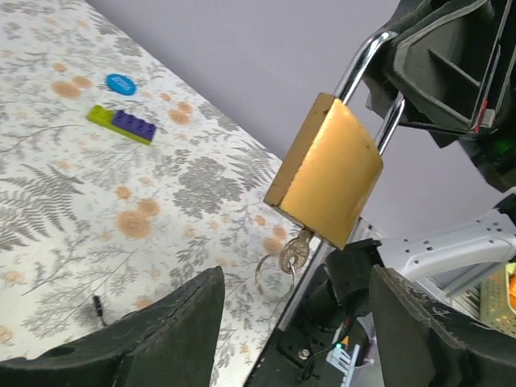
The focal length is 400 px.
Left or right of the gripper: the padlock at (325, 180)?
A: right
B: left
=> A: right
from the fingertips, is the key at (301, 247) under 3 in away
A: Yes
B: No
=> A: Yes
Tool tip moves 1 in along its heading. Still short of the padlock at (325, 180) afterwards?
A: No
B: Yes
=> B: Yes
